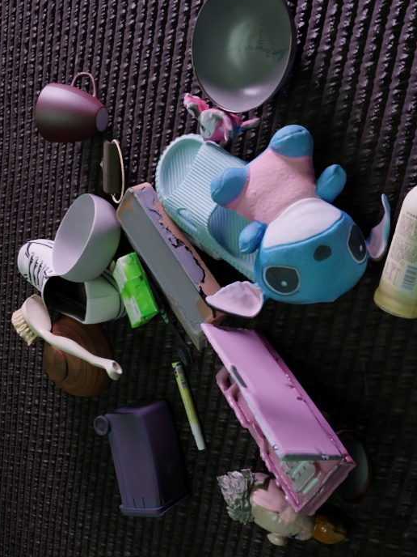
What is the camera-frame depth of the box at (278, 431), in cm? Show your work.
Edges: (205, 324), (323, 503)
Actual size across the view ≈ 25.2 cm
Size in the image = √((323 - 205)² + (503 - 324)²) = 214 px
Focal length ≈ 740 px
Depth = focal length × actual size / size in the image = 740 × 25.2 / 214 = 87.1 cm
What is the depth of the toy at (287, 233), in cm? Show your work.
Edges: (295, 124), (295, 304)
Actual size across the view ≈ 20.0 cm
Size in the image = 304 - 124 = 180 px
Depth = focal length × actual size / size in the image = 740 × 20.0 / 180 = 82.2 cm
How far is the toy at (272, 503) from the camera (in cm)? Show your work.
Edges: (221, 475), (334, 544)
Actual size across the view ≈ 17.0 cm
Size in the image = √((334 - 221)² + (544 - 475)²) = 132 px
Depth = focal length × actual size / size in the image = 740 × 17.0 / 132 = 95.3 cm
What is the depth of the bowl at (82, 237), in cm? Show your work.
Edges: (85, 193), (85, 282)
Actual size across the view ≈ 13.3 cm
Size in the image = 282 - 193 = 89 px
Depth = focal length × actual size / size in the image = 740 × 13.3 / 89 = 110.6 cm
